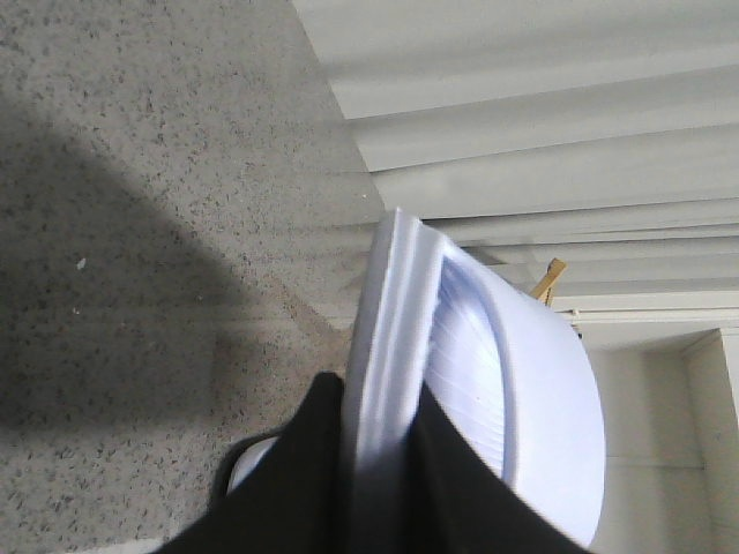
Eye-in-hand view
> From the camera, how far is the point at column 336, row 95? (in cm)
~59.7 cm
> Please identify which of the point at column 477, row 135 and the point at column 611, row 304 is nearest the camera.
the point at column 477, row 135
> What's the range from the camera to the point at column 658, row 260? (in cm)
~114.1 cm
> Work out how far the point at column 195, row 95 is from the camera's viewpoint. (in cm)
~31.4 cm
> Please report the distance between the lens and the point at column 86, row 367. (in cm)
~22.3 cm
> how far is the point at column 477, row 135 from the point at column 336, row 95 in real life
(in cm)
~18.0 cm
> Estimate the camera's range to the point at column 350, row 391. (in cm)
~9.2 cm
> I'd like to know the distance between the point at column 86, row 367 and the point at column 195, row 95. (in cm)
~16.1 cm
